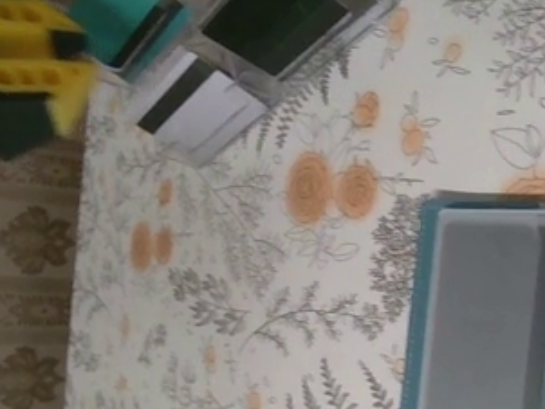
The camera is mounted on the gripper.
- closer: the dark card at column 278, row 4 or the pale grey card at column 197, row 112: The dark card.
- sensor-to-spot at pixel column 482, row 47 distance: 294 mm.
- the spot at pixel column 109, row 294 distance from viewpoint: 604 mm.
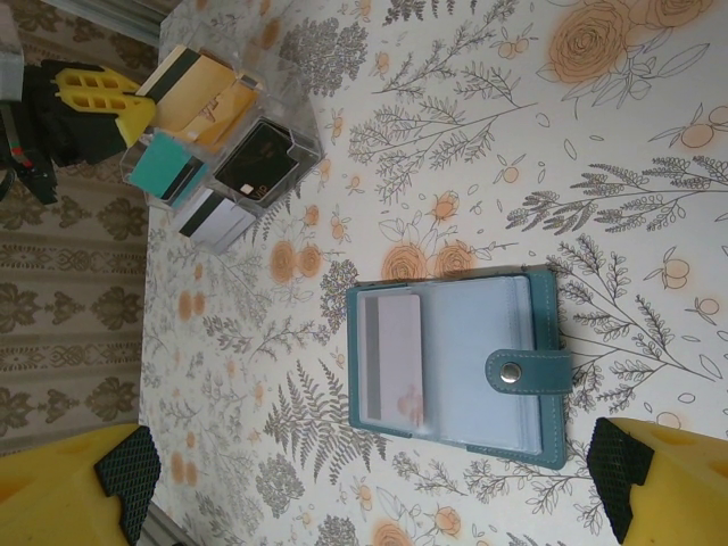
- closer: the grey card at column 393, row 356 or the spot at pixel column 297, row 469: The grey card at column 393, row 356.
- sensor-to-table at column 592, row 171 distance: 228 mm.
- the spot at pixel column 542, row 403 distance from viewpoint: 233 mm.
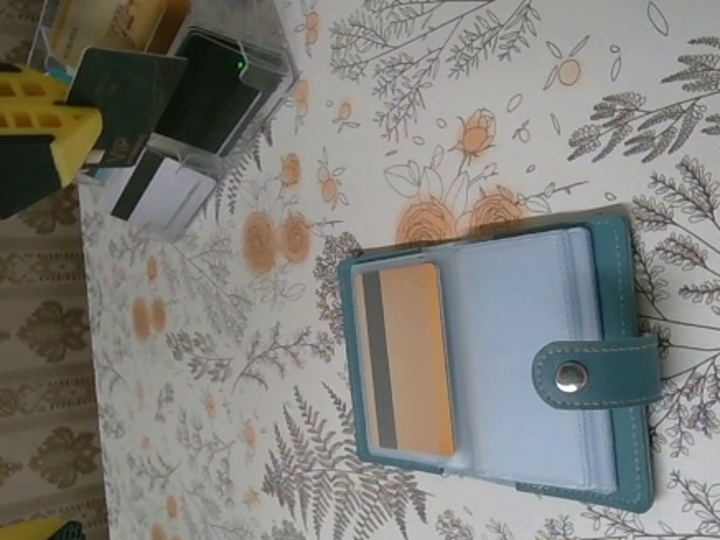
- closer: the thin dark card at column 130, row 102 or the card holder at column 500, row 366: The card holder.
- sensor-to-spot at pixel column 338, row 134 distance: 341 mm.
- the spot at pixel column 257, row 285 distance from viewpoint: 414 mm.
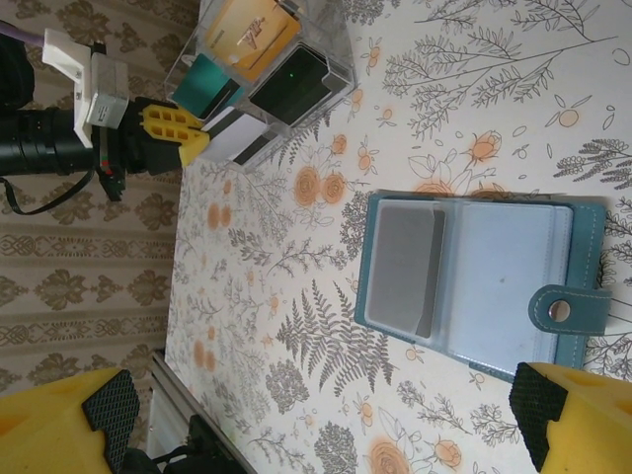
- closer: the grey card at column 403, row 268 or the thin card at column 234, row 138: The grey card.
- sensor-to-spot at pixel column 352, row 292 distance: 327 mm.
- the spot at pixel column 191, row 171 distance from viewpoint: 626 mm.
